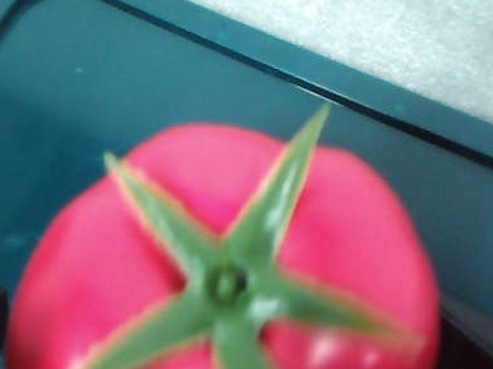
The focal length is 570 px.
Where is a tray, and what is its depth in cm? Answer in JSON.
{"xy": [74, 60], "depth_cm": 18.4}
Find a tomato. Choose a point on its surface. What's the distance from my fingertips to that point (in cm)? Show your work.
Where the fingertips would meet: at (212, 302), depth ~ 12.3 cm
Tomato: at (165, 351), depth ~ 8.2 cm
Forward = object depth - fingertip depth = 8.2 - 12.3 = -4.1 cm
Right of the fingertips ~ -0.7 cm
Down from the fingertips ~ -0.3 cm
Total distance = sqrt(forward**2 + right**2 + down**2) = sqrt((-4.1)**2 + (-0.7)**2 + (-0.3)**2) = 4.2 cm
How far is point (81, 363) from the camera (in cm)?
8.3
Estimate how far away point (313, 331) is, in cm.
8.1
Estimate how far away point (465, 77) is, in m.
0.167
